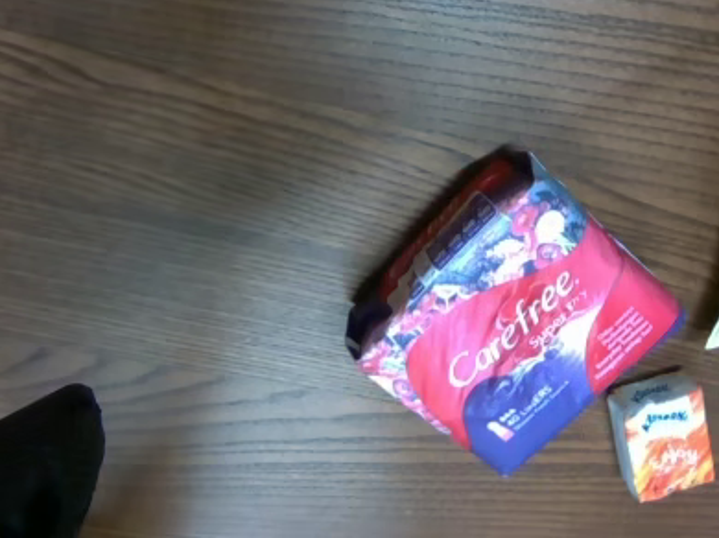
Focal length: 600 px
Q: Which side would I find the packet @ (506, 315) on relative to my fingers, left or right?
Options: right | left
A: right
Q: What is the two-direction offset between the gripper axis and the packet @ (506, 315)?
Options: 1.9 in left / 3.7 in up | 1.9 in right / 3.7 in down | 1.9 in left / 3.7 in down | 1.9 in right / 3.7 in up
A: 1.9 in right / 3.7 in down
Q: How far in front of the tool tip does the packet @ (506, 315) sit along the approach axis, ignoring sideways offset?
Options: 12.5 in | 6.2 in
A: 6.2 in
